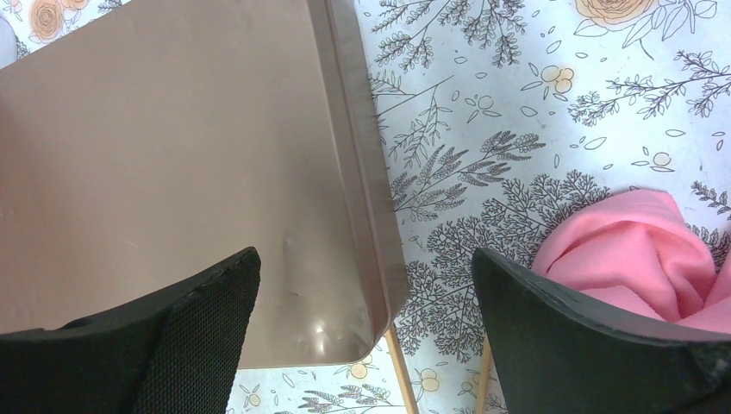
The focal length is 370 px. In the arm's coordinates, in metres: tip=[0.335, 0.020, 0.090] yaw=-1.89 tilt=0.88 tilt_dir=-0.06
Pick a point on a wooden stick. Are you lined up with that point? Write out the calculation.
Wooden stick: at (407, 397)
Where the gripper would land if it went straight down: (410, 235)
Offset right in the image: about -0.002 m
Offset up in the image: about -0.104 m
Image right, in the arm's axes = (cos(yaw), sin(yaw)) = (cos(-1.89), sin(-1.89)) = (-0.314, -0.949)
Image up, in the arm's axes = (-sin(yaw), cos(yaw)) = (0.949, -0.314)
Move = offset right * image right + offset up * image up = -0.002 * (-0.314, -0.949) + (-0.104) * (0.949, -0.314) = (-0.098, 0.035) m
Target = tip + move = (0.335, 0.020) + (-0.098, 0.035) = (0.237, 0.055) m
Length of the move = sqrt((-0.098)^2 + 0.035^2) = 0.104 m
Lined up (within 0.02 m)? 0.104 >= 0.02, so no
